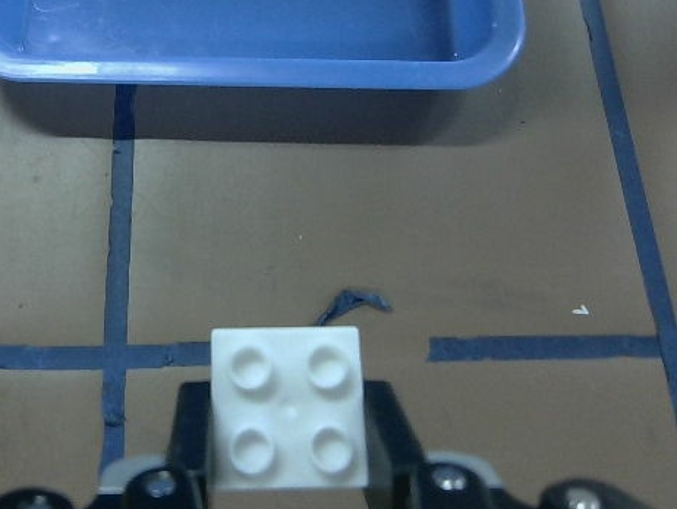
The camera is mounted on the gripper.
Operator: Jaw opening for the white block at pixel [287, 417]?
Options: 0.7 in | 4.1 in | 1.2 in | 2.2 in
Robot: 1.2 in
Operator: Work out how far the white block at pixel [287, 417] is from the camera's viewpoint.
Options: 9.5 in | 16.5 in | 5.4 in
Robot: 5.4 in
